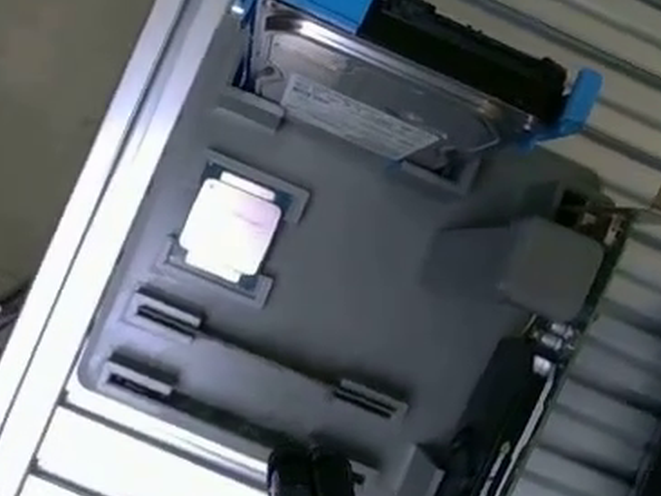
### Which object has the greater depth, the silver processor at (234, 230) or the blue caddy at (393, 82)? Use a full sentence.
Between the silver processor at (234, 230) and the blue caddy at (393, 82), the one lying at greater depth is the silver processor.

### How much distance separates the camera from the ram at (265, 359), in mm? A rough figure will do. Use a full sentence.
The depth of the ram at (265, 359) is 348 mm.

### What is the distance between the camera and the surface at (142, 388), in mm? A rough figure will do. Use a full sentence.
The range from the camera to the surface at (142, 388) is 335 mm.

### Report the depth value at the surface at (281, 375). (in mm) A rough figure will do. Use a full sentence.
In camera coordinates, the surface at (281, 375) has a depth of 360 mm.

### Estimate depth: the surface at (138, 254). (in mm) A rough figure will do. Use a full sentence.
The camera sees the surface at (138, 254) at a depth of 352 mm.

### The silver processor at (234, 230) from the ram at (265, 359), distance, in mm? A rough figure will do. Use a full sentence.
The silver processor at (234, 230) and the ram at (265, 359) sit about 65 mm from each other.

